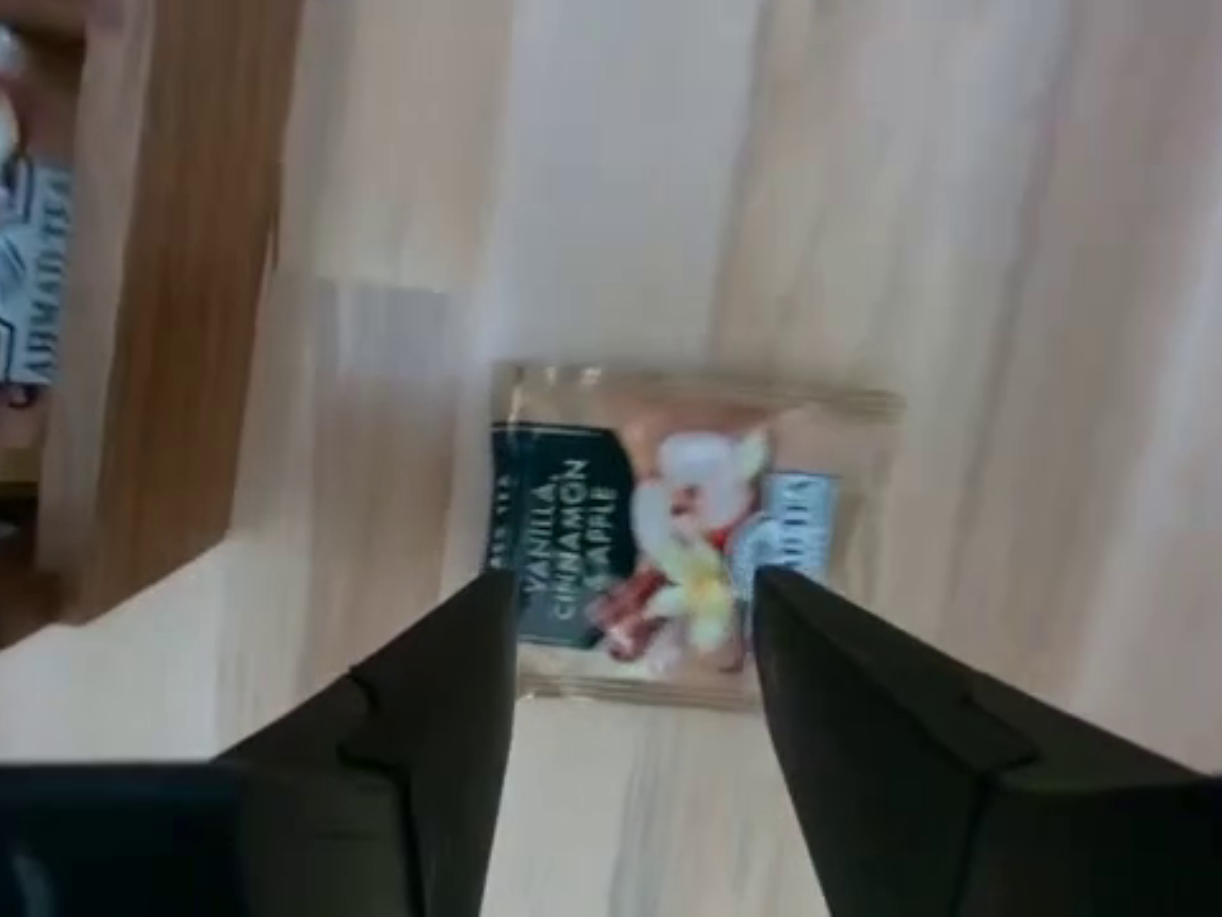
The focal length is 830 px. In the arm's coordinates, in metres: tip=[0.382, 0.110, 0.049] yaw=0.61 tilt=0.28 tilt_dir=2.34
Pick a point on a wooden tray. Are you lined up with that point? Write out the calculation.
Wooden tray: at (169, 304)
Going straight down, the gripper lands at: (631, 546)
Error right in the picture ~ -0.071 m
Error up in the picture ~ 0.043 m
Picture right, in the arm's axes = (cos(yaw), sin(yaw)) = (cos(0.61), sin(0.61)) = (0.820, 0.573)
Picture up, in the arm's axes = (-sin(yaw), cos(yaw)) = (-0.573, 0.820)
Move = error right * picture right + error up * picture up = -0.071 * (0.820, 0.573) + 0.043 * (-0.573, 0.820) = (-0.083, -0.005) m
Goal = tip + move = (0.382, 0.110) + (-0.083, -0.005) = (0.299, 0.105) m
Length of the move = sqrt((-0.083)**2 + (-0.005)**2) = 0.083 m
Lined up (within 0.02 m)? 0.083 >= 0.02, so no
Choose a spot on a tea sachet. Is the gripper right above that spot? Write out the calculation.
Tea sachet: at (675, 520)
Going straight down, the gripper lands at: (631, 546)
Error right in the picture ~ 0.009 m
Error up in the picture ~ 0.005 m
Picture right, in the arm's axes = (cos(yaw), sin(yaw)) = (cos(0.61), sin(0.61)) = (0.820, 0.573)
Picture up, in the arm's axes = (-sin(yaw), cos(yaw)) = (-0.573, 0.820)
Move = error right * picture right + error up * picture up = 0.009 * (0.820, 0.573) + 0.005 * (-0.573, 0.820) = (0.005, 0.009) m
Goal = tip + move = (0.382, 0.110) + (0.005, 0.009) = (0.387, 0.119) m
Length of the move = sqrt(0.005**2 + 0.009**2) = 0.010 m
Lined up (within 0.02 m)? 0.010 < 0.02, so yes
